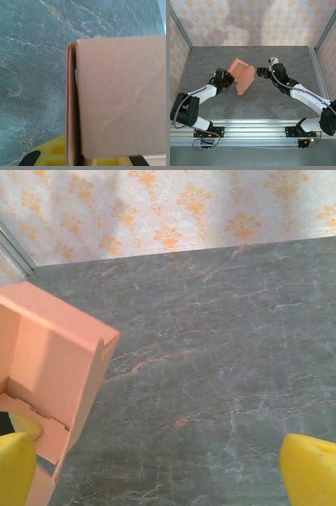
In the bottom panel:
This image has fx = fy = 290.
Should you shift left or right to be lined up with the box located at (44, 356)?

left

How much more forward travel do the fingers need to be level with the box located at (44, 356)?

approximately 171 millimeters

